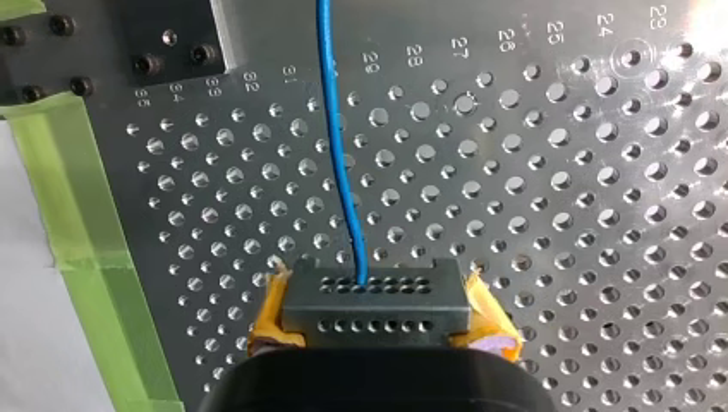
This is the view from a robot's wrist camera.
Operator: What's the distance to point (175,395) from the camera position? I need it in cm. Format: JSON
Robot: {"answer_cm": 32.9}
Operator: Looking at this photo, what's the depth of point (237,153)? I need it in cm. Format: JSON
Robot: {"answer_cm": 26.5}
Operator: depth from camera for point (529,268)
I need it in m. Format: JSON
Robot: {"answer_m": 0.257}
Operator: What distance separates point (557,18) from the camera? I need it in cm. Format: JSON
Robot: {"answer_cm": 21.8}
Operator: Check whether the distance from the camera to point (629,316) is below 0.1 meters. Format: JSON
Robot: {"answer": false}
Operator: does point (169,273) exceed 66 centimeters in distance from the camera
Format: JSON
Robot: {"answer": false}
